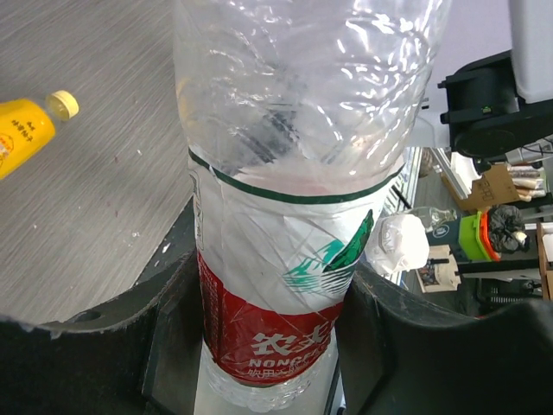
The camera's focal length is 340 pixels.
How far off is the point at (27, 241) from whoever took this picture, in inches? 14.2
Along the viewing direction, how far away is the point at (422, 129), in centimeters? 38.3
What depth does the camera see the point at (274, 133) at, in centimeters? 7.1
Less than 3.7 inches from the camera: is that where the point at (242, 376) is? No
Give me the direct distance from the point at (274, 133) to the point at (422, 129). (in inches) 14.2
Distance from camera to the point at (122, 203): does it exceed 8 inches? Yes
